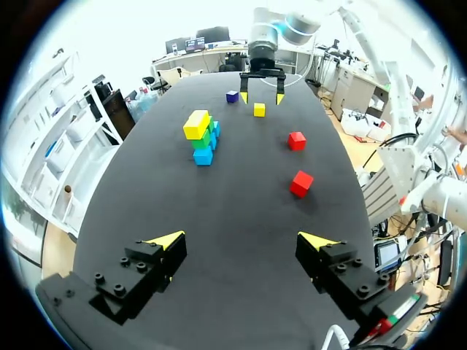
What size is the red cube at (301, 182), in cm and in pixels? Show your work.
Physical size: about 4.2 cm
Endpoints: (295, 194), (307, 173)
Apparent size = sqrt((307 - 295)^2 + (194 - 173)^2) = 24 px
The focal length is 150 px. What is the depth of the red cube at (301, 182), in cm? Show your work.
Depth = focal length * physical size / apparent size = 150 * 4.2 / 24 = 26.2 cm
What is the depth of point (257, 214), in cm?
25.2
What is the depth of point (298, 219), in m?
0.242
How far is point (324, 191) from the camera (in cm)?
27.0
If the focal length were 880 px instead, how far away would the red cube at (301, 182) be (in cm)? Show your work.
Depth = focal length * physical size / apparent size = 880 * 4.2 / 24 = 154.0 cm
